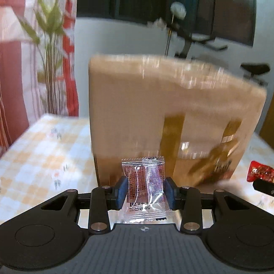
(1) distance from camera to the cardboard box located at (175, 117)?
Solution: Around 20.7 cm
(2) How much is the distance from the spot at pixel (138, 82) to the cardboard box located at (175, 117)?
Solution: Around 7.0 cm
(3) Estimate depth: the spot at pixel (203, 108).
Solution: Around 20.2 cm
